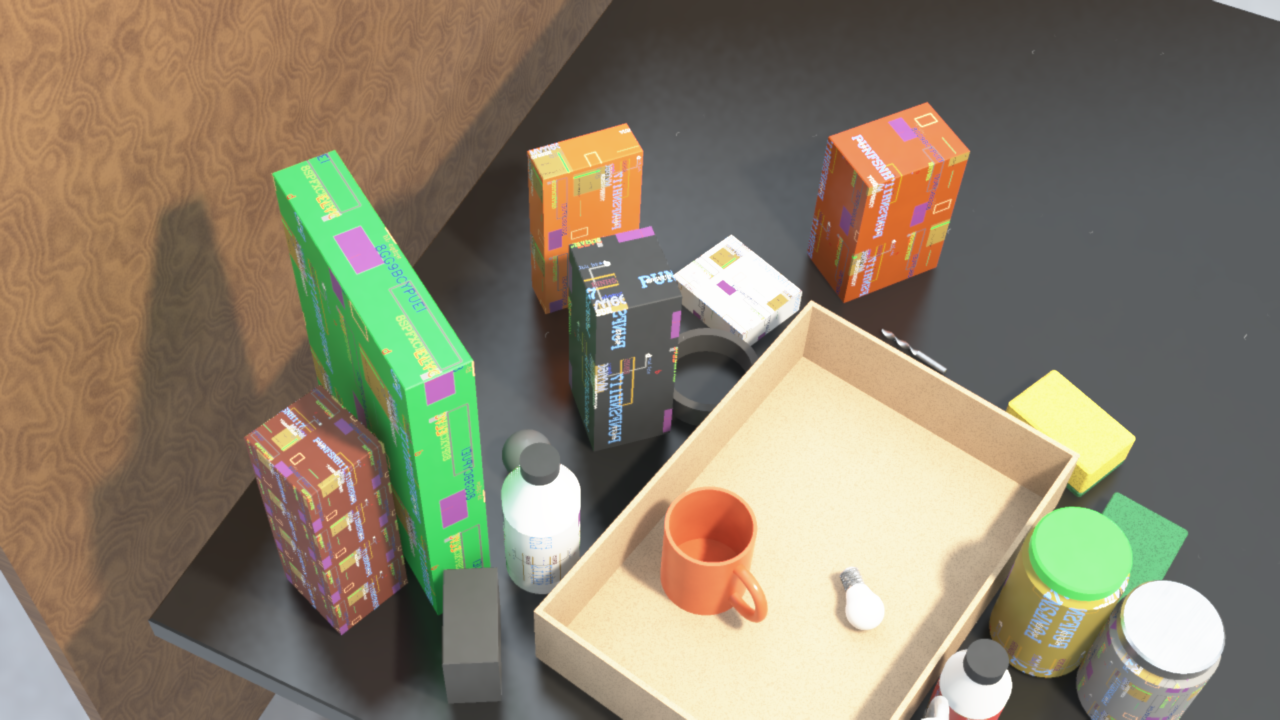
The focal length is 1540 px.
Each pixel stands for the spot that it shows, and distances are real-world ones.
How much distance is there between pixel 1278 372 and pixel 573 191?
66.3 centimetres

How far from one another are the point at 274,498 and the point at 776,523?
41.5cm

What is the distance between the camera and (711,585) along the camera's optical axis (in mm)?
1187

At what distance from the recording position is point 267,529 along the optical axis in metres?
1.263

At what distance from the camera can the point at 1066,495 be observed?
51.59 inches

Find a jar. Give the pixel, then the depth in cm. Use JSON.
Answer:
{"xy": [1061, 591], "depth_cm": 110.7}

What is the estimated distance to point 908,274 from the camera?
144.5 centimetres

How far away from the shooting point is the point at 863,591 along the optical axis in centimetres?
121.4

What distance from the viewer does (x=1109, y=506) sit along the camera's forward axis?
1.276 metres

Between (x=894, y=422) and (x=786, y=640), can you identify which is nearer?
(x=786, y=640)

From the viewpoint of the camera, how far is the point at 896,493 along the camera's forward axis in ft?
4.272

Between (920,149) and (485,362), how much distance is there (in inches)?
16.75

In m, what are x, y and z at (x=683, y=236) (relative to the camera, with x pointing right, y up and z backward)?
(0.042, 0.118, -1.473)

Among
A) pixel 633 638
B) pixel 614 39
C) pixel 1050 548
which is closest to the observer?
pixel 1050 548

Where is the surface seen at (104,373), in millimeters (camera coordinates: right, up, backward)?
(-435, -11, -1250)

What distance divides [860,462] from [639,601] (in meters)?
0.234

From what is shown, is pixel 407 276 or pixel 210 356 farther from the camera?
pixel 210 356

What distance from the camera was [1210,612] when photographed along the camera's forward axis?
1.114 meters
